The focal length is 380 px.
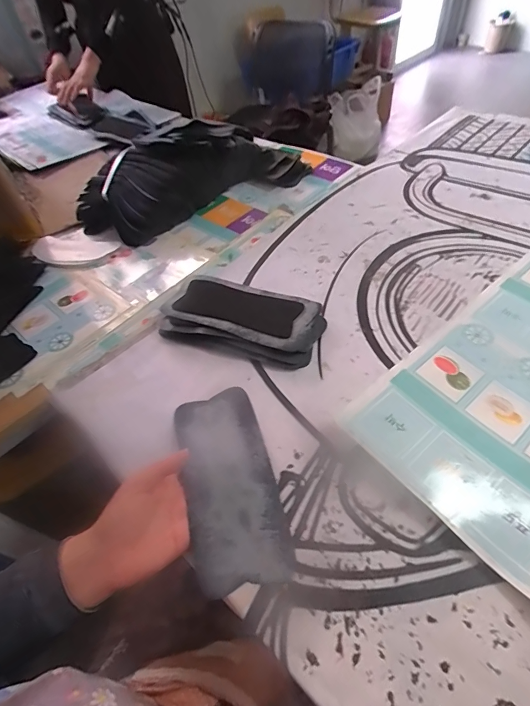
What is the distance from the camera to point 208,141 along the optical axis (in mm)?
776

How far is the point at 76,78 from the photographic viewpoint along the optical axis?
1094 millimetres

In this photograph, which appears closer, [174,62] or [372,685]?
[372,685]

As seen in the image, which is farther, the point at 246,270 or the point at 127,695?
the point at 246,270

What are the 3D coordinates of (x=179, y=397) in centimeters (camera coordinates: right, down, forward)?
(-11.7, 6.0, 51.7)

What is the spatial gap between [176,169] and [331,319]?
0.46 meters

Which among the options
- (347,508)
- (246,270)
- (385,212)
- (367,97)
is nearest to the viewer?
(347,508)

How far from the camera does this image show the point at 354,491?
0.41m

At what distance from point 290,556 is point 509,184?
2.719 ft

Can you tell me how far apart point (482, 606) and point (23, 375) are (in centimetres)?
62.8

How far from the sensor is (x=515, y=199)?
0.73 meters

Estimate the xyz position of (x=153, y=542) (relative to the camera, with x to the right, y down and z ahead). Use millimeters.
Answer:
(-107, 182, 365)

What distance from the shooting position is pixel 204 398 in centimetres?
50.7

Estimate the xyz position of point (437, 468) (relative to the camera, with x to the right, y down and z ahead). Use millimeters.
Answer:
(183, 123, 405)

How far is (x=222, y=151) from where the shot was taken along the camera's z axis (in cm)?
78.6

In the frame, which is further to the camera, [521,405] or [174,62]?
[174,62]

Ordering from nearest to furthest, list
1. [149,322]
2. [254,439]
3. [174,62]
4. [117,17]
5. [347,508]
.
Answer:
[347,508] < [254,439] < [149,322] < [117,17] < [174,62]

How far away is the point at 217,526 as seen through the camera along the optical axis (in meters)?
0.39

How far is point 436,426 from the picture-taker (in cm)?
43.5

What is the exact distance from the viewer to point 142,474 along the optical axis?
36.1 cm

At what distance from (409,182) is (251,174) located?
340 millimetres

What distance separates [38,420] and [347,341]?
1.491ft

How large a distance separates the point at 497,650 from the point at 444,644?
0.04m
